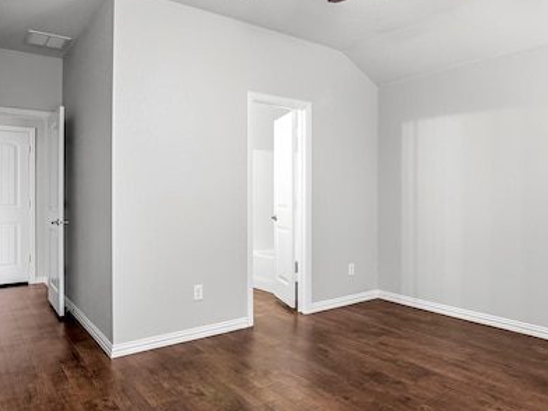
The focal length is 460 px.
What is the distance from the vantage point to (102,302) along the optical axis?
145 inches

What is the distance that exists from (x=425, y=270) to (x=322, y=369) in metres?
2.00

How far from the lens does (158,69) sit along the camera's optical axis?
3574mm

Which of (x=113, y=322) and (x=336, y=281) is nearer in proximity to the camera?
(x=113, y=322)

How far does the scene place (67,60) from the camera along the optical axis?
194 inches

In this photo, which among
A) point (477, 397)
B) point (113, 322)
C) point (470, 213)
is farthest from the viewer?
point (470, 213)

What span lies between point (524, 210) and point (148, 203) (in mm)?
3122

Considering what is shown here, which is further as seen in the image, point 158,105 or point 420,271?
point 420,271

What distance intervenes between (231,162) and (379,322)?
1.98 m

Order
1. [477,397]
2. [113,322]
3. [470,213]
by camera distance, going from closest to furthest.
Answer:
[477,397] < [113,322] < [470,213]

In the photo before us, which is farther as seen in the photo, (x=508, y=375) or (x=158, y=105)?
(x=158, y=105)

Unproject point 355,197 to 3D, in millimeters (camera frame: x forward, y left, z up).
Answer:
(4898, -887, 86)

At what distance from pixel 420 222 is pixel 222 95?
239 cm

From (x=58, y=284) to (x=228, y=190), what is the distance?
208cm

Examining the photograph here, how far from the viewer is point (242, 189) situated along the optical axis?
403cm

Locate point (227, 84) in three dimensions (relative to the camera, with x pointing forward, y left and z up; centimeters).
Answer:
(392, 40, 105)

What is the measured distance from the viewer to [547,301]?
146 inches

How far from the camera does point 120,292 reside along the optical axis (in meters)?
3.45

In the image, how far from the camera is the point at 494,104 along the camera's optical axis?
13.2ft

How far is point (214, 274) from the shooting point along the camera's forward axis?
389 cm

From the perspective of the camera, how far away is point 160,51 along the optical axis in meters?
3.58

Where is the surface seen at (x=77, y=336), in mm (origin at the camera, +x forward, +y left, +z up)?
(3974, 1655, -1100)

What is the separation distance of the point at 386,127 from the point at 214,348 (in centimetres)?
297
